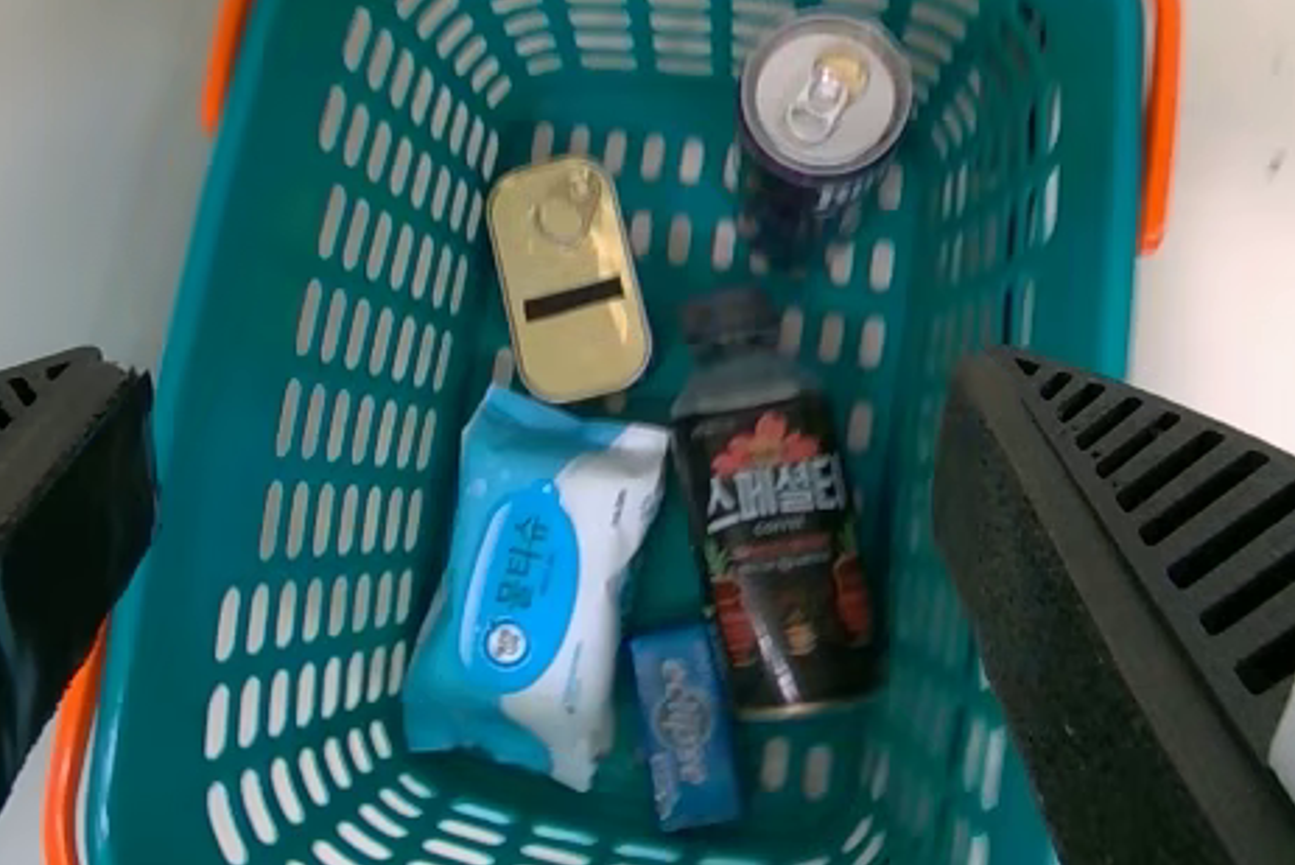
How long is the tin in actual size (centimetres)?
10.3 centimetres end to end.
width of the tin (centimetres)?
It's about 5.5 centimetres across.
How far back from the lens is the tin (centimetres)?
About 45.7 centimetres.
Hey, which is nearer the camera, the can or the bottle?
The can is the nearer one.
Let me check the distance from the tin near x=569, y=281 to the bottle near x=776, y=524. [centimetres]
Around 13.0 centimetres, point to point.
